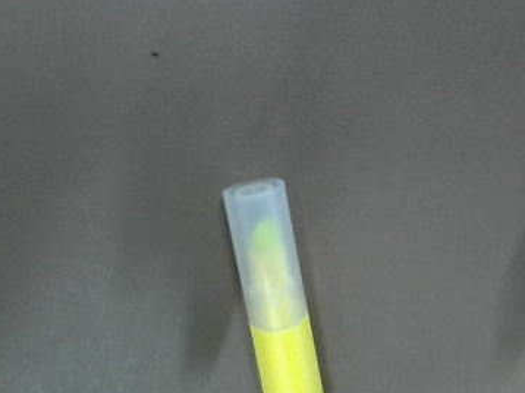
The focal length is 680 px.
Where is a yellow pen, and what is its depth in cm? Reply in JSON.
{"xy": [255, 204], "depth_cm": 16.7}
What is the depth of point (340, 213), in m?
0.179
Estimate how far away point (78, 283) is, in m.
0.178
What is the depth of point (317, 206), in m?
0.178
